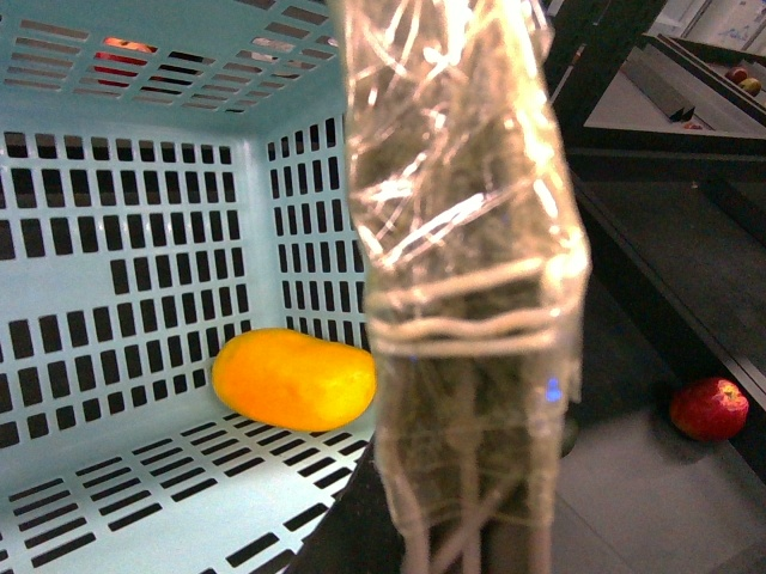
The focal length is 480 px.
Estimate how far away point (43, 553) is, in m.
0.215
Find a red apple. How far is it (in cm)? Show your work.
Pixel: (709, 408)
Opposite edges: (709, 377), (709, 441)
Size in pixels = 441 - 377 = 64 px
True size ~ 9.0 cm
Depth = focal length * true size / size in pixels = 480 * 9.0 / 64 = 67.5 cm
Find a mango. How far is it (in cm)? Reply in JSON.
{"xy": [292, 377], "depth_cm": 28.4}
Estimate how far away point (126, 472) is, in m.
0.269
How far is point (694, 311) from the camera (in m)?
0.804
